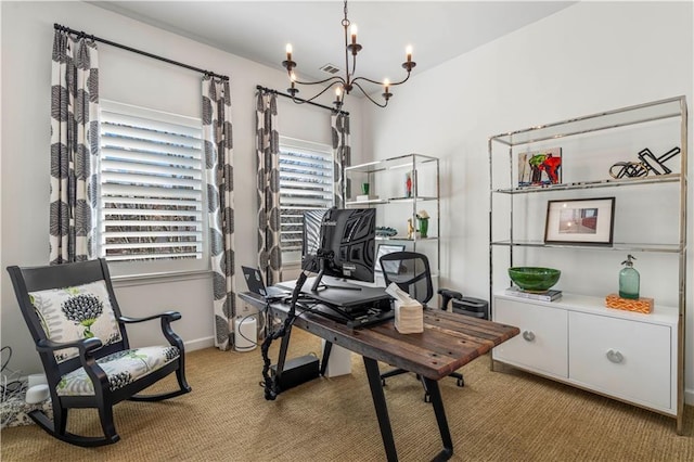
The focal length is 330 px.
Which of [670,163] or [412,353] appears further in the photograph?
[670,163]

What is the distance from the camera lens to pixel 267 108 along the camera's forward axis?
368cm

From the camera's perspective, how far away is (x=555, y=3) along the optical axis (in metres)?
2.72

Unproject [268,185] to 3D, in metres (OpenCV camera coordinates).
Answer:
(-0.86, -0.49, 3.65)

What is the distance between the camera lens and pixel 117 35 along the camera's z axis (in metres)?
2.83

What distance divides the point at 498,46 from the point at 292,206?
8.88 ft

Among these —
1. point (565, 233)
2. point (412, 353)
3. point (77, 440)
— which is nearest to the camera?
point (412, 353)

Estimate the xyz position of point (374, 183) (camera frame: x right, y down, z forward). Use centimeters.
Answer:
(38, -65, 459)

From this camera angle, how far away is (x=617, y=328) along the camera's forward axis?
7.09 feet

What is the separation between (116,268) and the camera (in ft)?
9.35

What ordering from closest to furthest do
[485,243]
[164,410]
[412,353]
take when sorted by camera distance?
[412,353], [164,410], [485,243]

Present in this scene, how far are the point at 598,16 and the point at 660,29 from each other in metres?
0.45

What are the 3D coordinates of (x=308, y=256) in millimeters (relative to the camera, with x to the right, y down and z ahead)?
(-242, 160, 2102)

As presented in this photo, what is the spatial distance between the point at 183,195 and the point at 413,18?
264 centimetres

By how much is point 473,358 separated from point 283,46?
3.34 meters

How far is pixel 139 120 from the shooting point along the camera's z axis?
2.96 meters

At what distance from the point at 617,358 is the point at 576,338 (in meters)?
0.24

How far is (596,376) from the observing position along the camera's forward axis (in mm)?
2240

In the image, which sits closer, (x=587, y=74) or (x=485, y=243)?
(x=587, y=74)

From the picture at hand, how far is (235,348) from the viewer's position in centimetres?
328

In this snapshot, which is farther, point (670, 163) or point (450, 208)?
point (450, 208)

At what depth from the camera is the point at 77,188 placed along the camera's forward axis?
2.57 metres

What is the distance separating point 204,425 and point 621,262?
10.2 feet
